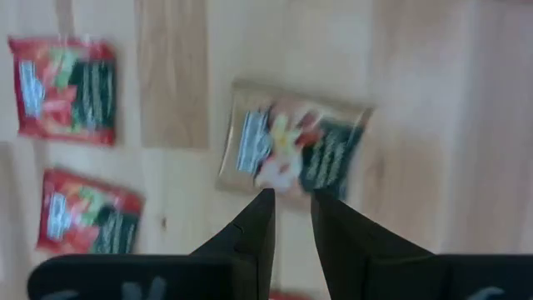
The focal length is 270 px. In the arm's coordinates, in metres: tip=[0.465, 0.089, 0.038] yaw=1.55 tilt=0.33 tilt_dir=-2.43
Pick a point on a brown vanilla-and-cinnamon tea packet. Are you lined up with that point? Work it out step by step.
Brown vanilla-and-cinnamon tea packet: at (295, 134)
Spot straight below the gripper: (304, 176)
Gap right in the picture: about -0.005 m
Gap up in the picture: about 0.024 m
Picture right, in the arm's axes = (cos(yaw), sin(yaw)) = (cos(1.55), sin(1.55)) = (0.021, 1.000)
Picture up, in the arm's axes = (-sin(yaw), cos(yaw)) = (-1.000, 0.021)
Move = gap right * picture right + gap up * picture up = -0.005 * (0.021, 1.000) + 0.024 * (-1.000, 0.021) = (-0.024, -0.004) m
Target = tip + move = (0.465, 0.089) + (-0.024, -0.004) = (0.441, 0.085) m
Length of the move = sqrt((-0.024)^2 + (-0.004)^2) = 0.024 m
Lined up (within 0.02 m)? 0.024 >= 0.02, so no
